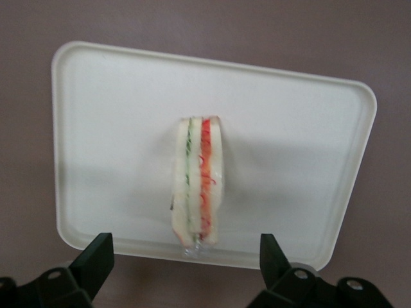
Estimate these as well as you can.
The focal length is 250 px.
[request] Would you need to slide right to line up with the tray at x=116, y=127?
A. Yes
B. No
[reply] B. No
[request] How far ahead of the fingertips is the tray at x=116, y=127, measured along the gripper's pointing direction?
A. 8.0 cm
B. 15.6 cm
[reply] B. 15.6 cm
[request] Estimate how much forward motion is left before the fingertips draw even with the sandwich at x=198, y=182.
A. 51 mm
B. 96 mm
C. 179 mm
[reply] B. 96 mm
